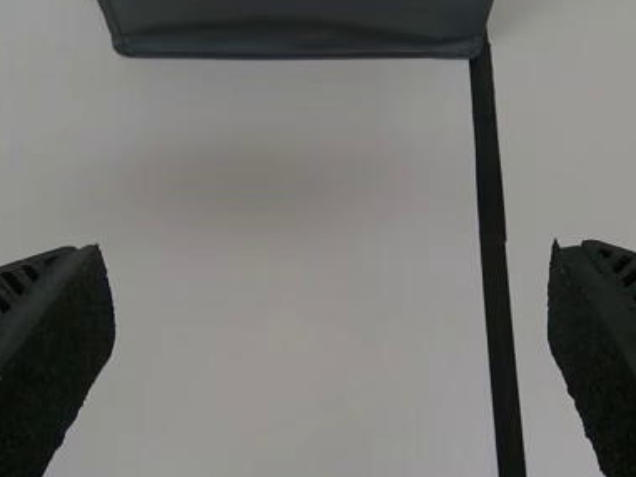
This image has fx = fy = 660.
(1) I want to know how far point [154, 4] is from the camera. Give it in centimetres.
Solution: about 48.4 cm
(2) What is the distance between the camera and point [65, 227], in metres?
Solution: about 0.479 m
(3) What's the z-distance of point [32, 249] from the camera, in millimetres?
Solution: about 475 mm
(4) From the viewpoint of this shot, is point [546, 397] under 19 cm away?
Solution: no
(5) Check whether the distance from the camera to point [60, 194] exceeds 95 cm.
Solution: no
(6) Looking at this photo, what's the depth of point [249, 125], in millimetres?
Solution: about 506 mm
